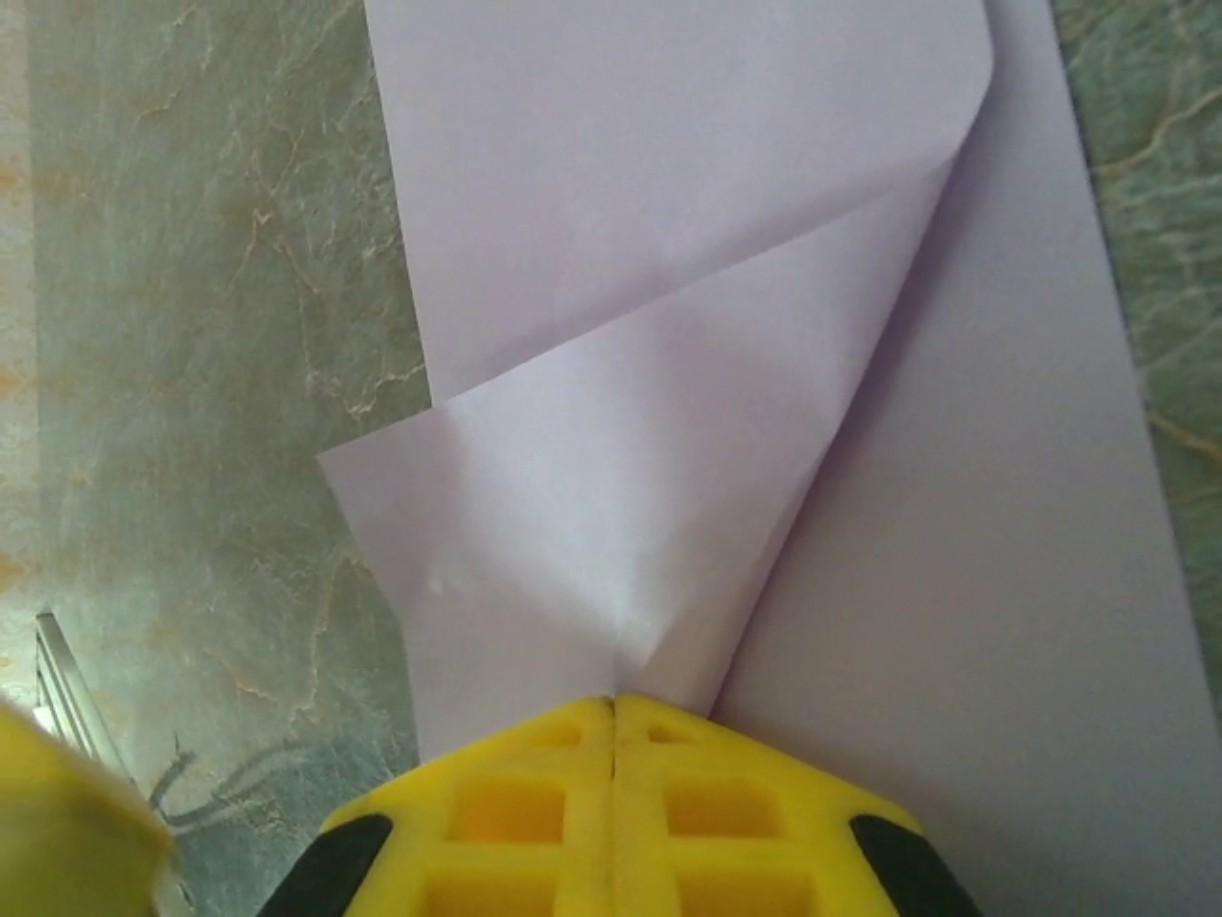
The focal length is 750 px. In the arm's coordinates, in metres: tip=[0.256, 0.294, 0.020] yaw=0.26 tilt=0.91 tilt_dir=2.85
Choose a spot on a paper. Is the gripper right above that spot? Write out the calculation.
Paper: pixel (669, 201)
Going straight down, the gripper lands at: (648, 723)
Error right in the picture: about 0.006 m
Error up in the picture: about 0.065 m
Picture right, in the arm's axes = (cos(yaw), sin(yaw)) = (cos(0.26), sin(0.26)) = (0.966, 0.257)
Picture up, in the arm's axes = (-sin(yaw), cos(yaw)) = (-0.257, 0.966)
Move = error right * picture right + error up * picture up = 0.006 * (0.966, 0.257) + 0.065 * (-0.257, 0.966) = (-0.011, 0.064) m
Goal = tip + move = (0.256, 0.294) + (-0.011, 0.064) = (0.245, 0.358) m
Length of the move = sqrt((-0.011)^2 + 0.064^2) = 0.065 m
Lined up (within 0.02 m)? 0.065 >= 0.02, so no
